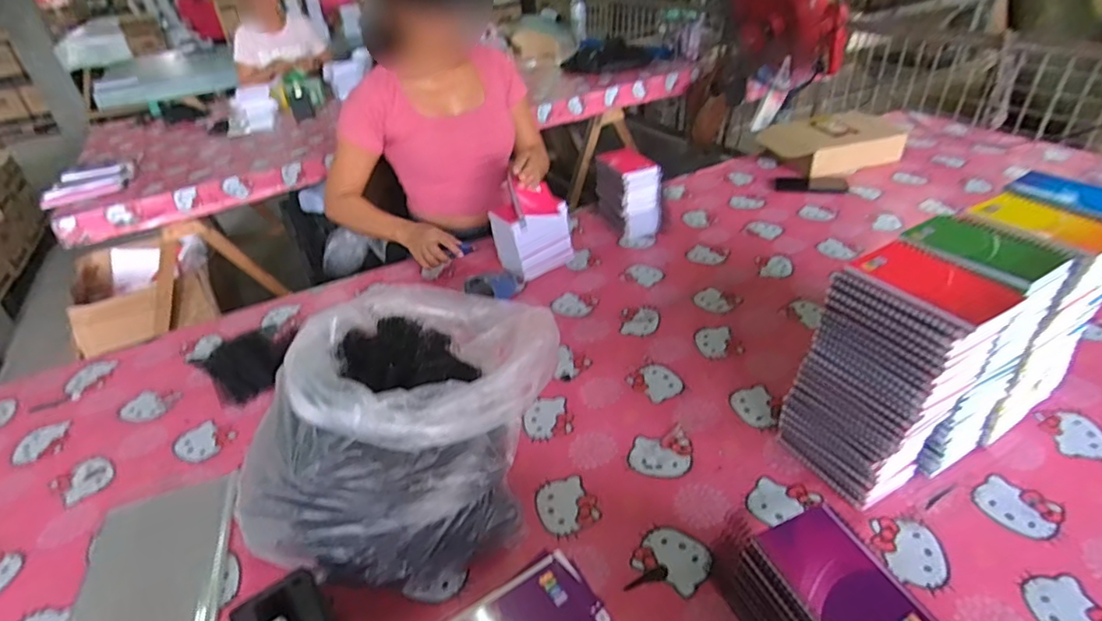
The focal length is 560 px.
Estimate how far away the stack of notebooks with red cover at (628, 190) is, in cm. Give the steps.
Opposite edges: (630, 148), (630, 242)
Actual span ≈ 20.6 cm
Span in the image = 242 − 148 = 94 px
Distance from the camera = focal length × actual span / span in the image = 560 × 20.6 / 94 = 122.7 cm
